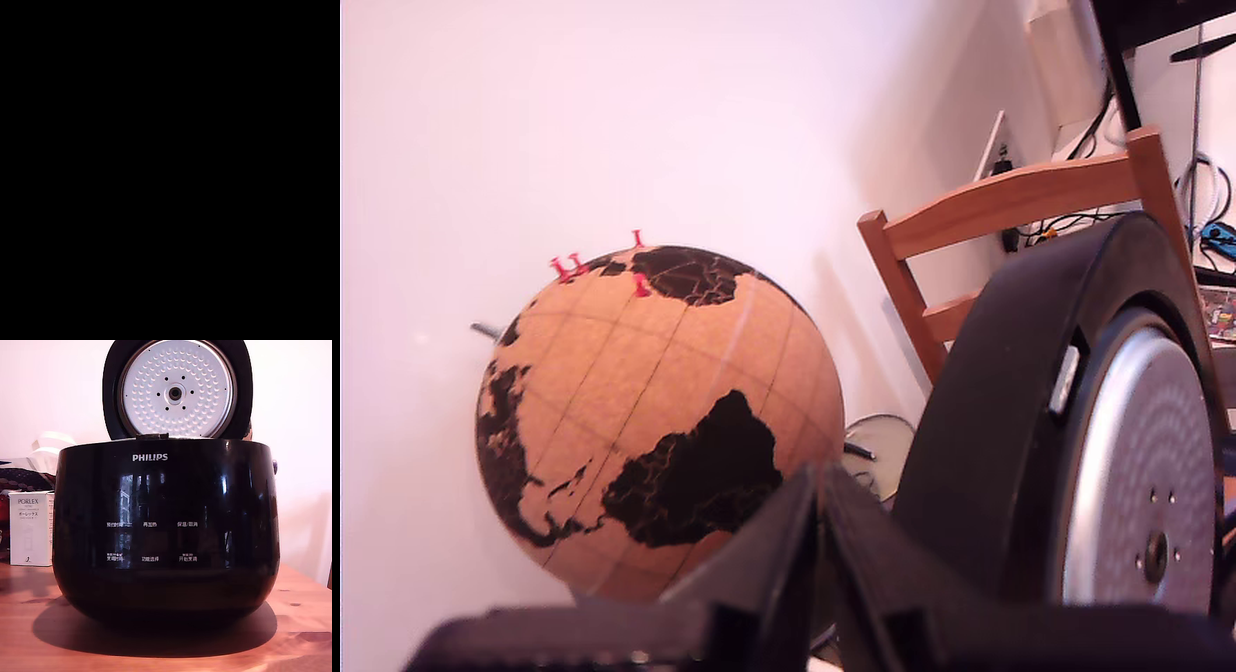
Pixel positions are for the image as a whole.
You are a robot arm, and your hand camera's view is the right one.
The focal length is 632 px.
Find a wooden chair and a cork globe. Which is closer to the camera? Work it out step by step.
Wooden chair: at (1012, 200), depth ≈ 74.6 cm
Cork globe: at (657, 405), depth ≈ 33.7 cm
Depths: 33.7 < 74.6
Answer: cork globe
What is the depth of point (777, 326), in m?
0.40
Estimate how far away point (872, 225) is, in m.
0.81
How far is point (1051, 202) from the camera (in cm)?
73.1
